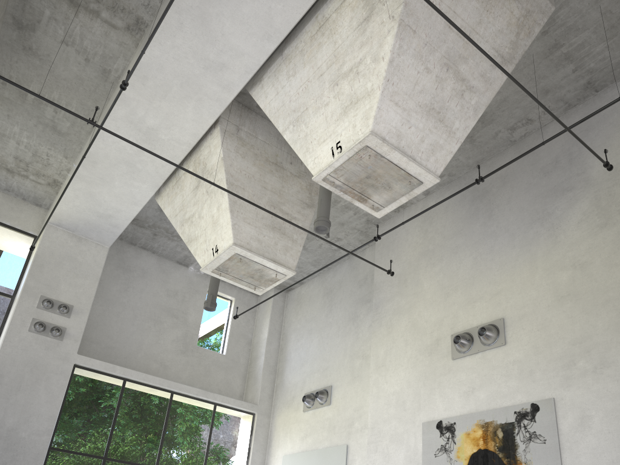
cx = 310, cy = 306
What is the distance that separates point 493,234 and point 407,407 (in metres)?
3.34

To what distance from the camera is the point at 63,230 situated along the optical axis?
12.0 metres

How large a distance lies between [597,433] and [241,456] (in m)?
28.7

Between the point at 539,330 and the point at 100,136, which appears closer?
the point at 539,330

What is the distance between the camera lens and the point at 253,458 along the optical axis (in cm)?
1309

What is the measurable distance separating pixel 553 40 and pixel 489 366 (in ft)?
15.9

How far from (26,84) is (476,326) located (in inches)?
345

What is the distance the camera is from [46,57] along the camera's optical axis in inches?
343

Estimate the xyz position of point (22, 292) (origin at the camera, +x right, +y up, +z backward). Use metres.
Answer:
(-5.97, 0.30, -11.02)

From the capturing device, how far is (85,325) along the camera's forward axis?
1160 cm

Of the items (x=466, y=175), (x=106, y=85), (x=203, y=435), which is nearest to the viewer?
(x=106, y=85)

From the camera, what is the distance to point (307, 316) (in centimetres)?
1405

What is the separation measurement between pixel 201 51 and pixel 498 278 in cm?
571

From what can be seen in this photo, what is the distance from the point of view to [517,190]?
902cm

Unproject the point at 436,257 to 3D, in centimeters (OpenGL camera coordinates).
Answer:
(240, 93, -1010)

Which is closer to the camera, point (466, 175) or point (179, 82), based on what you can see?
point (179, 82)

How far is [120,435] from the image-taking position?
28.3 m

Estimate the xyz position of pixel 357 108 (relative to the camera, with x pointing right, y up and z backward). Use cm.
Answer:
(56, 232, -625)

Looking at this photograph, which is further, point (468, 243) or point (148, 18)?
point (468, 243)

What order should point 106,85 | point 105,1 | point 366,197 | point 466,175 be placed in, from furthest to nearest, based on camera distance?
point 466,175
point 106,85
point 105,1
point 366,197

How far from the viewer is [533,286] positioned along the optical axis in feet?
26.6

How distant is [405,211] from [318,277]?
3.62 metres

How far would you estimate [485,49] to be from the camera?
250 inches
